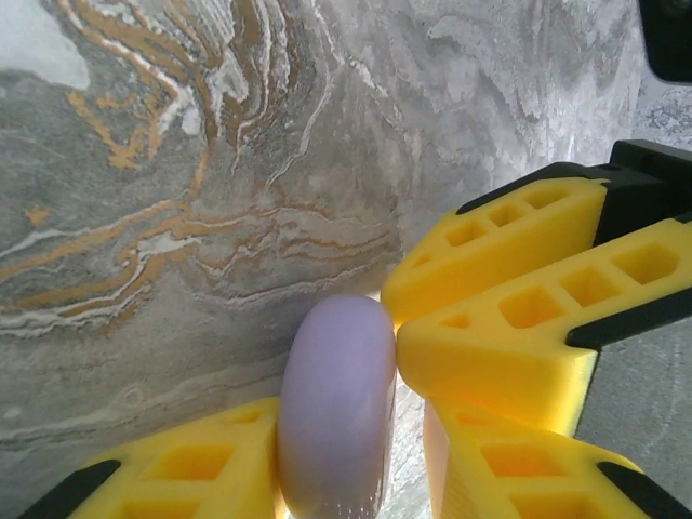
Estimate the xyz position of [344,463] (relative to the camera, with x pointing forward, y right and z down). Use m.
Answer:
(0.071, -0.001, 0.034)

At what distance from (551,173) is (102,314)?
0.12 m

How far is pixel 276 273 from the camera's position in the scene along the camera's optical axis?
3.76 inches

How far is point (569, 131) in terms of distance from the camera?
0.892 feet

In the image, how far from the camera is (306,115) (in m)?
0.09

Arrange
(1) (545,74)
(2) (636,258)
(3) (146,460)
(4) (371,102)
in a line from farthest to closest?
(1) (545,74)
(4) (371,102)
(2) (636,258)
(3) (146,460)

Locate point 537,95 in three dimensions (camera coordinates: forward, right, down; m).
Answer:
(0.213, 0.094, -0.083)

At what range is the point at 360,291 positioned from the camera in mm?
122

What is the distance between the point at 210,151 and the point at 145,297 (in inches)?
1.12

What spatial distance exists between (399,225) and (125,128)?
0.275 feet

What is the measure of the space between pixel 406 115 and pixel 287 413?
0.296 ft

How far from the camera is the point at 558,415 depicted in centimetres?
7.4

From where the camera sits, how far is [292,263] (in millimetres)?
99

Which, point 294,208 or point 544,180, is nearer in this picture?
point 294,208

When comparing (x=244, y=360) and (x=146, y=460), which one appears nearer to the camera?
(x=146, y=460)

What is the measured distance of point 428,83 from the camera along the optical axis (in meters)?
0.13

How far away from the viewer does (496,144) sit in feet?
0.60

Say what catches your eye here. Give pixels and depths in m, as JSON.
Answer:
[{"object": "charging case", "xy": [335, 411], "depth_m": 0.071}]
